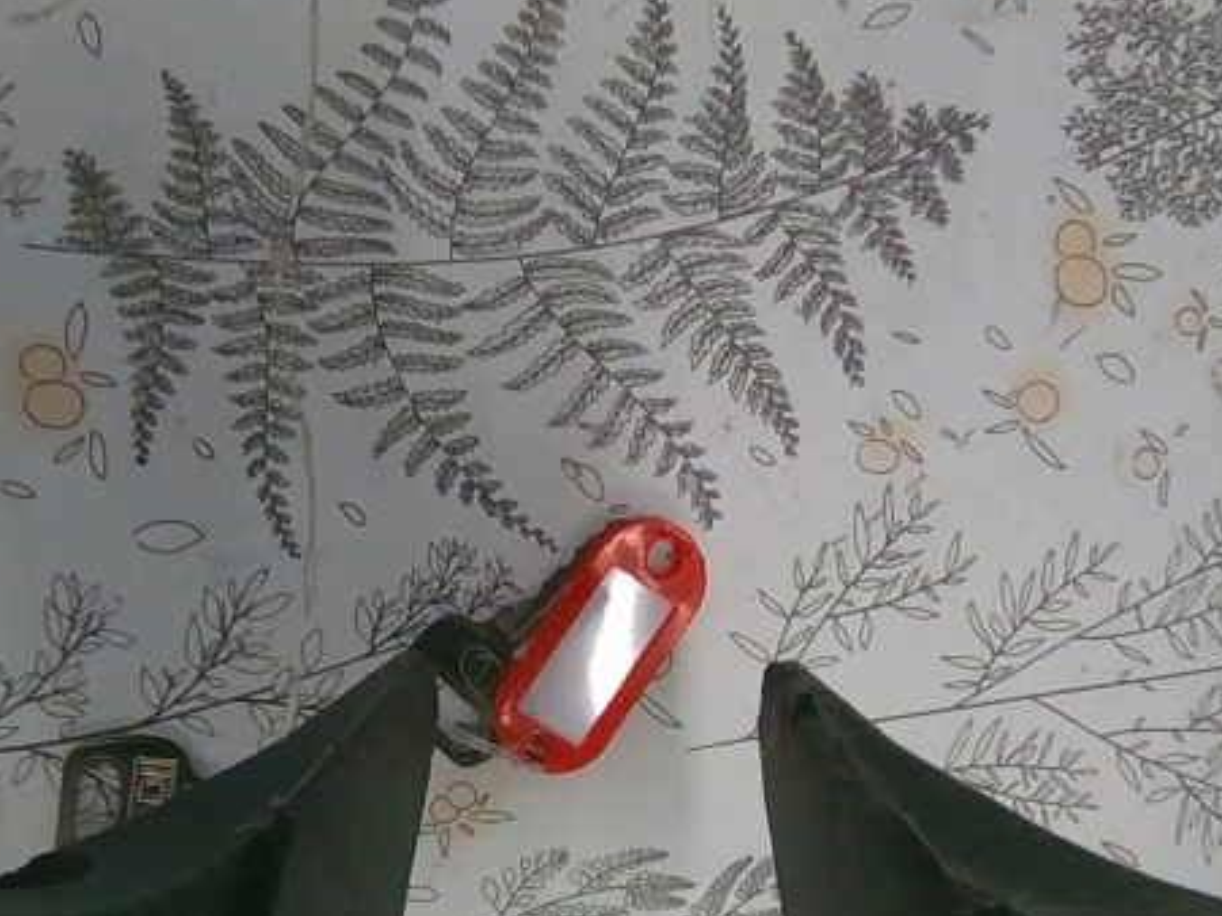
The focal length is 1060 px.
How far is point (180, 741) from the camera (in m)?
0.17
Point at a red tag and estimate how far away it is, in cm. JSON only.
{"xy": [594, 651], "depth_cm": 18.2}
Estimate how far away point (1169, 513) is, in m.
0.21
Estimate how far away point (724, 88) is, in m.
0.18
